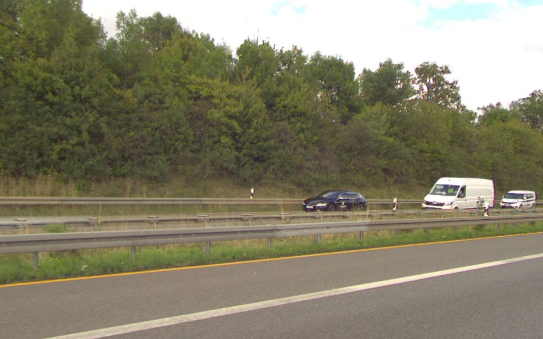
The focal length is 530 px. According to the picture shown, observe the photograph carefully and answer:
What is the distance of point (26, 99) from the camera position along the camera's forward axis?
26.3 meters

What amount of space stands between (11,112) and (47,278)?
771 inches

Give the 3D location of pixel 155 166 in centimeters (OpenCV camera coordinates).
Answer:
(-665, -17, 2951)

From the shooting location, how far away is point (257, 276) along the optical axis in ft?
30.1

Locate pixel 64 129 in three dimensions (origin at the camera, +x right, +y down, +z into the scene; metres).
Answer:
(-10.61, -2.00, 26.29)

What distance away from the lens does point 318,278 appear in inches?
364

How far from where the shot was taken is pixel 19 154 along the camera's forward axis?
80.2ft

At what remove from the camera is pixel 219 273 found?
9.52 m

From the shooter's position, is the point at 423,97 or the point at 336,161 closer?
the point at 336,161

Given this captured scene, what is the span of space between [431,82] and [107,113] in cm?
5076

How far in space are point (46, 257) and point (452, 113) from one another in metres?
57.8

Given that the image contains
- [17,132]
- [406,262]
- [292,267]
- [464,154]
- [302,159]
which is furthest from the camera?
[464,154]

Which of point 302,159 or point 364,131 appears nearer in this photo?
point 302,159

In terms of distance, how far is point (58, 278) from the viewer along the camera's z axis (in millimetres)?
8407

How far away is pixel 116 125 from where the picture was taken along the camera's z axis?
29.0m

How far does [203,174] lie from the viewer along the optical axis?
33.0 metres

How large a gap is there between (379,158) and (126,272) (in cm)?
3994

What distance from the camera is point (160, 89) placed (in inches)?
1302

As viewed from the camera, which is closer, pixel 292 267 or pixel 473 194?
pixel 292 267

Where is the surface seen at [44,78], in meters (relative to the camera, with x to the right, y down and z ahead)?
(-11.63, -4.52, 26.22)

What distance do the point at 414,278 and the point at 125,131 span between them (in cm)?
2325

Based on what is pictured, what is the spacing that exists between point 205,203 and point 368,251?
16823mm

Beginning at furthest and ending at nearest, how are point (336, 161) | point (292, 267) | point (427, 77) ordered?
1. point (427, 77)
2. point (336, 161)
3. point (292, 267)
